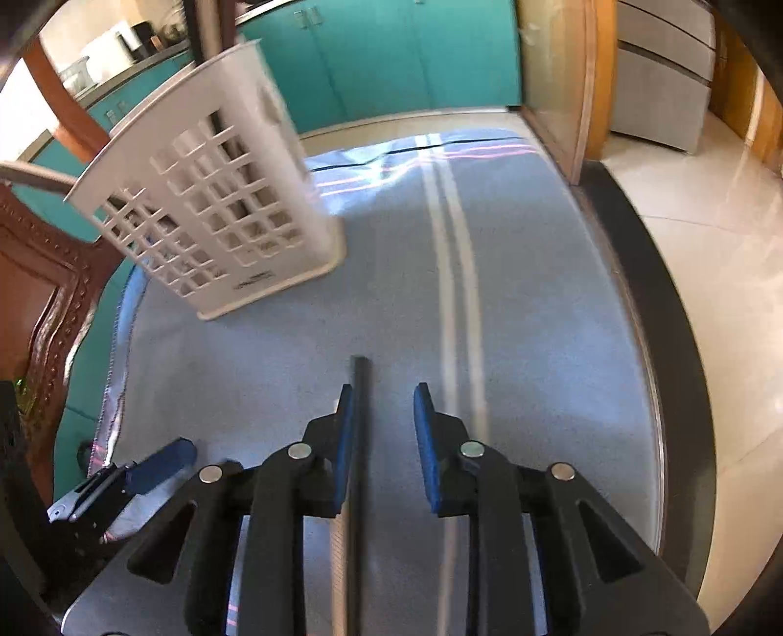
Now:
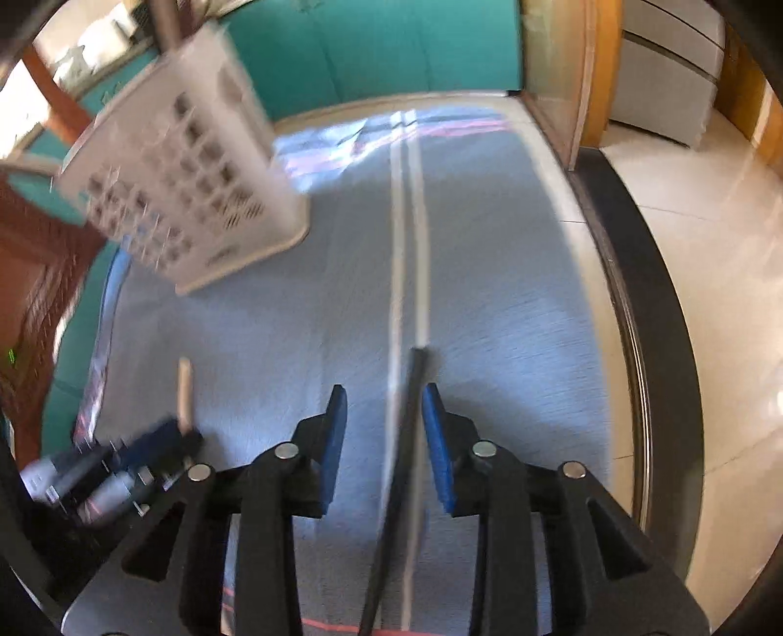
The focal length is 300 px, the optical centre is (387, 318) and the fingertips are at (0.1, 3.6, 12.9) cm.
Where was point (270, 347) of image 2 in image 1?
[312, 373]
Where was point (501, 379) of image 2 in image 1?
[547, 391]
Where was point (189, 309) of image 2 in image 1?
[214, 335]
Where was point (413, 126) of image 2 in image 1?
[440, 149]
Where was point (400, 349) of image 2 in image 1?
[452, 370]
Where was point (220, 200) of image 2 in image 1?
[256, 222]
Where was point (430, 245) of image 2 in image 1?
[477, 269]
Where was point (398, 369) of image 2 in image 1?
[452, 390]
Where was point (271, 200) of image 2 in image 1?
[309, 224]
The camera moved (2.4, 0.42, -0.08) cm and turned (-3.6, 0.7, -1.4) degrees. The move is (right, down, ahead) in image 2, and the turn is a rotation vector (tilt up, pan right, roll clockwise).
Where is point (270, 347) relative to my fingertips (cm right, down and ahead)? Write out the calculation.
Match in image 1: (312, 373)
Lens distortion: too large to triangulate
Estimated depth ~ 16.1 cm
Right of the camera ~ -6.7 cm
Down from the camera ~ 1.7 cm
Offset = (right, down, depth) - fingertips = (-6.7, 1.7, 16.1) - (0.1, 3.6, 12.9) = (-6.8, -1.9, 3.2) cm
Between the fingers? no
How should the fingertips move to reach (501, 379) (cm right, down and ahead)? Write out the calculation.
Match in image 1: (547, 391)
Lens distortion: too large to triangulate
Estimated depth ~ 12.2 cm
Right of the camera ~ 5.0 cm
Down from the camera ~ 2.7 cm
Offset = (right, down, depth) - fingertips = (5.0, 2.7, 12.2) - (0.1, 3.6, 12.9) = (4.9, -0.9, -0.7) cm
Between the fingers? maybe
